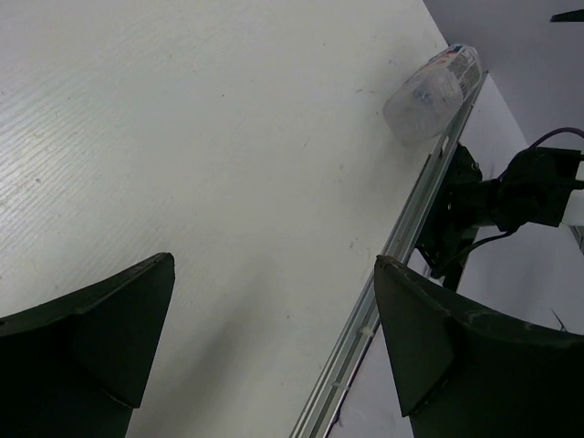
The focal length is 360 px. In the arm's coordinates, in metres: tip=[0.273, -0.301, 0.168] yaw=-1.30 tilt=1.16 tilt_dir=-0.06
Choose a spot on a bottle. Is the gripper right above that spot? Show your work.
Bottle: pixel (421, 109)
Spot straight below the gripper: (158, 271)
Error right in the picture: about 0.288 m
Error up in the picture: about 0.201 m
Picture right, in the arm's axes = (cos(yaw), sin(yaw)) = (cos(-1.30), sin(-1.30)) = (0.267, -0.964)
Picture up, in the arm's axes = (-sin(yaw), cos(yaw)) = (0.964, 0.267)
Move = error right * picture right + error up * picture up = 0.288 * (0.267, -0.964) + 0.201 * (0.964, 0.267) = (0.271, -0.224) m
Target = tip + move = (0.273, -0.301) + (0.271, -0.224) = (0.544, -0.525) m
Distance to move = sqrt(0.271^2 + (-0.224)^2) = 0.352 m
Lined up (within 0.02 m)? 0.352 >= 0.02, so no
